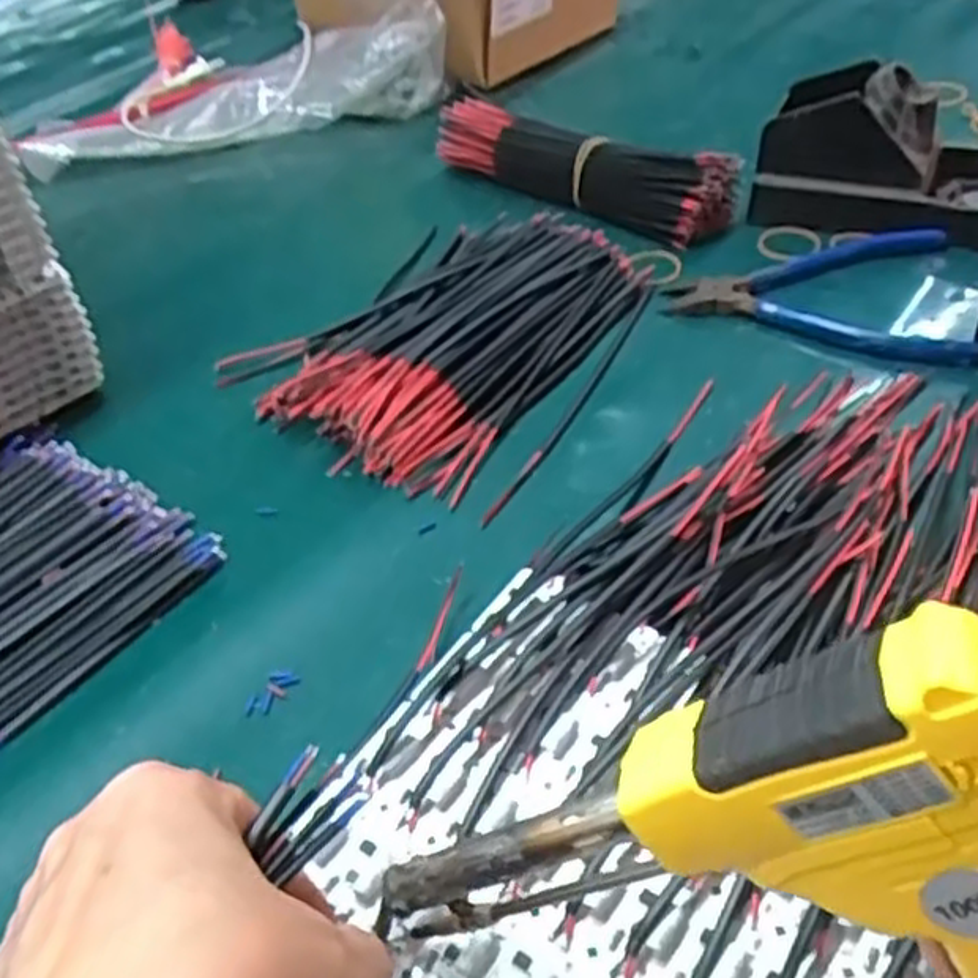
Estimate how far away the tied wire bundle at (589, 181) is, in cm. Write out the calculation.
Endpoints: (436, 138), (736, 206)
Real span: about 18.6 cm
Span in pixels = sqrt((736 - 436)^2 + (206 - 138)^2) = 308 px
Focal length: about 1020 px
Depth = focal length * real span / span in pixels = 1020 * 18.6 / 308 = 61.6 cm
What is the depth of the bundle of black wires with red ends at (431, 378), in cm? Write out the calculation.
Endpoints: (566, 219), (332, 471)
Real span: about 17.5 cm
Span in pixels = sqrt((566 - 332)^2 + (471 - 219)^2) = 344 px
Depth = focal length * real span / span in pixels = 1020 * 17.5 / 344 = 51.9 cm
